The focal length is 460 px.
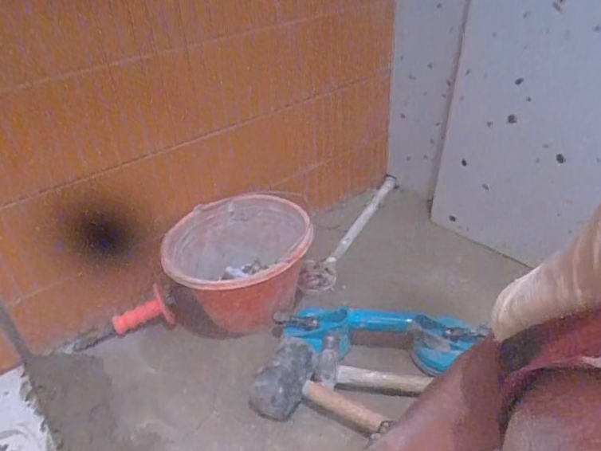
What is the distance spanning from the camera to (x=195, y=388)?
0.71 meters

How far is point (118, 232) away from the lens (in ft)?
2.60

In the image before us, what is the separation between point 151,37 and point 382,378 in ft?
1.96

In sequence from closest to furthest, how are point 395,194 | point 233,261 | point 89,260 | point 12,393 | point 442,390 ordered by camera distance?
1. point 442,390
2. point 12,393
3. point 89,260
4. point 233,261
5. point 395,194

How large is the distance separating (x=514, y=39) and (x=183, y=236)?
0.64 meters

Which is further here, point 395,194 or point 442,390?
point 395,194

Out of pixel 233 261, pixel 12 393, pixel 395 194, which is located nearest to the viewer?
pixel 12 393

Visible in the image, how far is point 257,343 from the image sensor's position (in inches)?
30.84

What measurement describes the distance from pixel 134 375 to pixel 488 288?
65.3 centimetres

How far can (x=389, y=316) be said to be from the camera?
71.1cm

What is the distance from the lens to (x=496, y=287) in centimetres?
88.0

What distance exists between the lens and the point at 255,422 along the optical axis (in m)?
0.65

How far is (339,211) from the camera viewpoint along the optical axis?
1.05m

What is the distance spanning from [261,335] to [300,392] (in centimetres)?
18.5

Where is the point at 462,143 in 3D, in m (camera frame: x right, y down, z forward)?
(0.315, -0.160, 0.893)

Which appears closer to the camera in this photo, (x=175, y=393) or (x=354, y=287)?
(x=175, y=393)

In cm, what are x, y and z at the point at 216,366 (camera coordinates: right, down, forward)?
(-13.4, 22.6, 73.4)

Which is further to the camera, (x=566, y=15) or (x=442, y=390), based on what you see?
(x=566, y=15)

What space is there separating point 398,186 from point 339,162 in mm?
225

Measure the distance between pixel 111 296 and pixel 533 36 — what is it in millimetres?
838

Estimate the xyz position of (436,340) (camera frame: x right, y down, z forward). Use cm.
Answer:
(20.8, 17.6, 70.2)

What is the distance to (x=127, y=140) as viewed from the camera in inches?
29.98

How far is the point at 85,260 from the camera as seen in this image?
0.80 meters
